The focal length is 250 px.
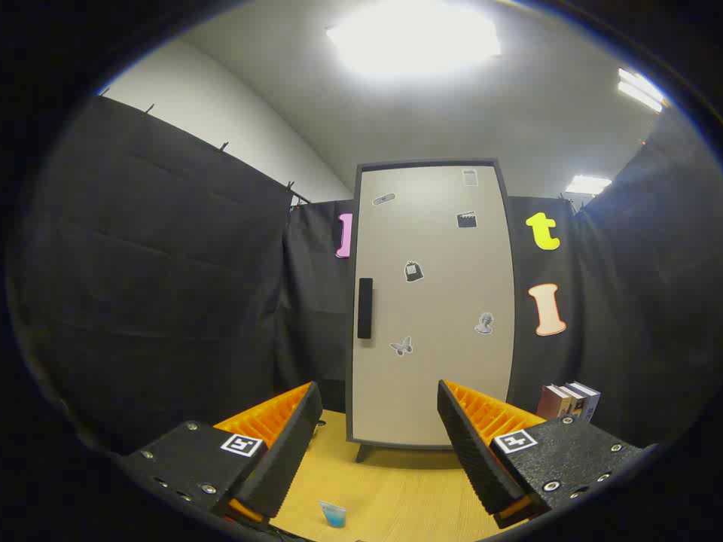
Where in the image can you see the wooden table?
[413, 489]

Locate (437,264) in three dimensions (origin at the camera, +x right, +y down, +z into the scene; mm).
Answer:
(154, -16, 482)

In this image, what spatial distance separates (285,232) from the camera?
143.1cm

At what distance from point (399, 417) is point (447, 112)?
8.167 ft

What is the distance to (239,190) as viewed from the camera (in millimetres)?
1179

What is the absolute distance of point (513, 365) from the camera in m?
0.384

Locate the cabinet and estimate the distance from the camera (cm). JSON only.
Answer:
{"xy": [432, 301], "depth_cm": 46.7}

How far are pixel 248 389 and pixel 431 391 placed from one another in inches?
36.62

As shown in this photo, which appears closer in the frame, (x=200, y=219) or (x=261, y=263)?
(x=200, y=219)

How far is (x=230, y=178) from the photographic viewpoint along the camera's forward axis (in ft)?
3.680

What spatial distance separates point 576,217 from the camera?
43.27 inches

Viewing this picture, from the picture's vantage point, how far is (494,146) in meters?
2.005

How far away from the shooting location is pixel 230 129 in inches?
53.10

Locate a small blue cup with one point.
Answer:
(333, 514)

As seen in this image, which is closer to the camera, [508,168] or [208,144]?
[208,144]

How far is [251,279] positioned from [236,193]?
54.4 centimetres

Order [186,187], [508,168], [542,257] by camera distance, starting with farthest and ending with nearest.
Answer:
[508,168], [542,257], [186,187]

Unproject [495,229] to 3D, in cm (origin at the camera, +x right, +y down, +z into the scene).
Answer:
(28.1, -10.5, 46.3)

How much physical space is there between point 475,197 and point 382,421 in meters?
0.603

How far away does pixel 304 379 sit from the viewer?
106.4cm
